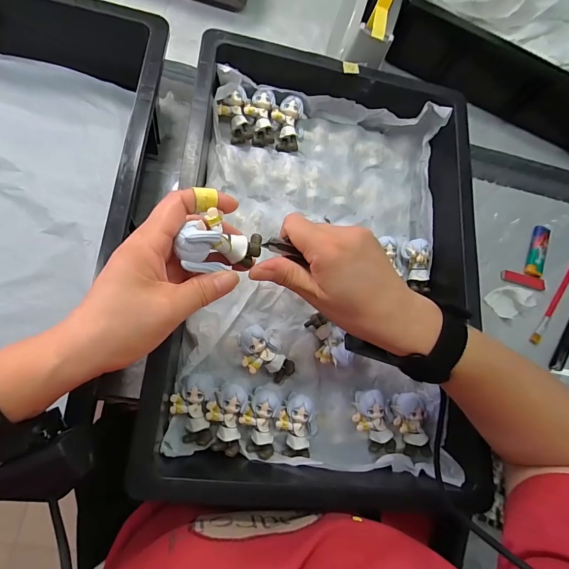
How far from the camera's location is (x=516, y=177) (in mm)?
500

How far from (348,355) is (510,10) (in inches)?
21.20

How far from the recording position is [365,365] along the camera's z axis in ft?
1.189

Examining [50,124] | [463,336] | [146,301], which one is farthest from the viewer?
[50,124]

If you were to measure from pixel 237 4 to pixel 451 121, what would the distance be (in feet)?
1.102

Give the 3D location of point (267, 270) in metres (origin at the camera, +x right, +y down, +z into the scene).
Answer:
(-0.013, -0.009, 0.230)

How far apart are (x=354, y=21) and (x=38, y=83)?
39.1 cm

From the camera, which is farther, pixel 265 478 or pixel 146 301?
pixel 265 478

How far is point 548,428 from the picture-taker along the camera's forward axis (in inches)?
9.95

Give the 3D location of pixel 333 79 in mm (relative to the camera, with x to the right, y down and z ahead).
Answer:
(53, -231, 384)

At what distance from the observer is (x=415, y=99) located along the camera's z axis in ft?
1.333

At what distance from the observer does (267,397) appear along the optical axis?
0.979 feet

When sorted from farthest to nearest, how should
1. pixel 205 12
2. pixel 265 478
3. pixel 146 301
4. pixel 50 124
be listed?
pixel 205 12 → pixel 50 124 → pixel 265 478 → pixel 146 301

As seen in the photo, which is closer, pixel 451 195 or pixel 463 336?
pixel 463 336

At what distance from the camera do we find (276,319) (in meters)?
0.344

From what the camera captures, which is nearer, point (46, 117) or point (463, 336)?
point (463, 336)

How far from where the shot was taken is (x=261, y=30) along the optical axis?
47.7 cm

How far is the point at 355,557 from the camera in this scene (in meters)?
0.216

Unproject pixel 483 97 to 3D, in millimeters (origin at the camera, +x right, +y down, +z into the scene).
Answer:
(296, -279, 524)

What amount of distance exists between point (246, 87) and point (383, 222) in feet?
0.738

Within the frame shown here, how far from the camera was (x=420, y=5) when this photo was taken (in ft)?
1.485

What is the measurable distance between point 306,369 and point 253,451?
96 millimetres

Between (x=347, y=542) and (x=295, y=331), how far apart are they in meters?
0.182
